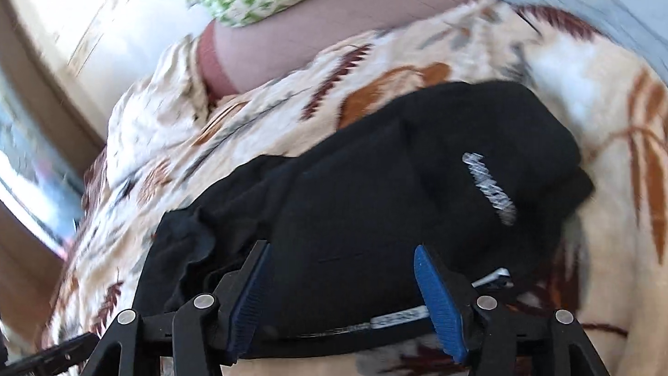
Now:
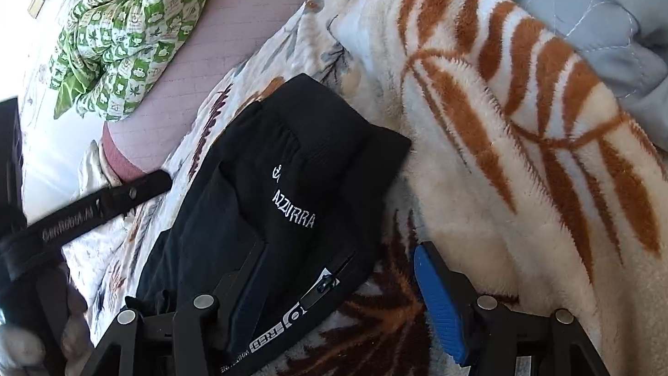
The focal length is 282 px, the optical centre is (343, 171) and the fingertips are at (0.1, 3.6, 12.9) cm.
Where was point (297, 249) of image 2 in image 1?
[480, 241]
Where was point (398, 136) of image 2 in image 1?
[588, 180]
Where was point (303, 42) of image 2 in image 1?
[481, 45]
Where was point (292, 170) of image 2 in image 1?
[515, 169]
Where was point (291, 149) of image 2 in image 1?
[504, 147]
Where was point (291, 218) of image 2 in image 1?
[503, 212]
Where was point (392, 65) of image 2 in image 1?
[604, 122]
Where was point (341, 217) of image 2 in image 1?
[527, 230]
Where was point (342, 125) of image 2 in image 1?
[571, 152]
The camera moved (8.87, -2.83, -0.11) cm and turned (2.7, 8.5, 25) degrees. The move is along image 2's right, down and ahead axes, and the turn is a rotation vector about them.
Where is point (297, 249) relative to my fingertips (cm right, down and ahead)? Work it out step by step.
In image 1: (480, 241)
Lens distortion: too large to triangulate
Estimated depth ≈ 14.4 cm
Right of the camera = (x - centre x) × depth / focal length = (297 - 343) × 14.4 / 282 = -2.3 cm
Down from the camera = (y - centre y) × depth / focal length = (249 - 171) × 14.4 / 282 = 4.0 cm
From the fingertips = (right, down, depth) - fingertips = (-2.3, 4.0, 14.4) - (0.1, 3.6, 12.9) = (-2.4, 0.4, 1.5) cm
Between the fingers? maybe
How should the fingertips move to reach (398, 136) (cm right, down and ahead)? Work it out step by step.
In image 1: (588, 180)
Lens distortion: too large to triangulate
Estimated depth ≈ 14.2 cm
Right of the camera = (x - centre x) × depth / focal length = (398 - 343) × 14.2 / 282 = 2.8 cm
Down from the camera = (y - centre y) × depth / focal length = (136 - 171) × 14.2 / 282 = -1.8 cm
From the fingertips = (right, down, depth) - fingertips = (2.8, -1.8, 14.2) - (0.1, 3.6, 12.9) = (2.7, -5.4, 1.3) cm
Between the fingers? no
